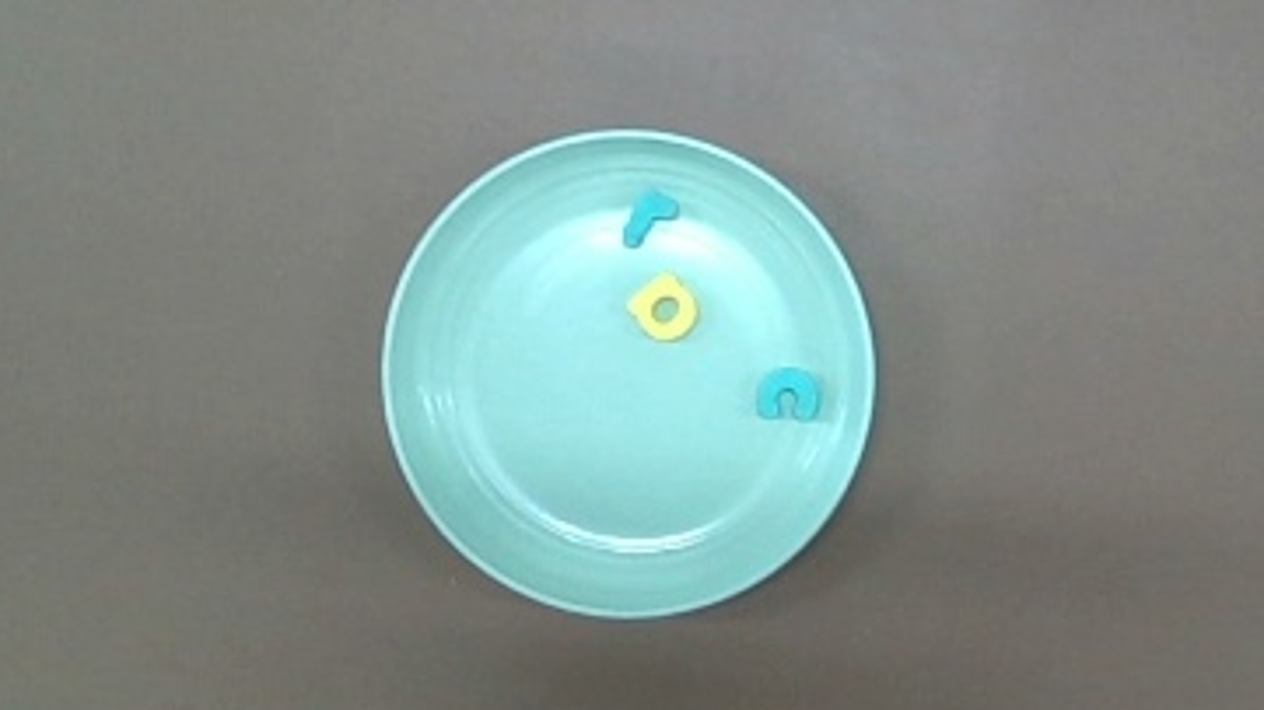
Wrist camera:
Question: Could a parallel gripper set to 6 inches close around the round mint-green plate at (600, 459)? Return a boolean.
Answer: False

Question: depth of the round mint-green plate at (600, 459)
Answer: 0.571 metres

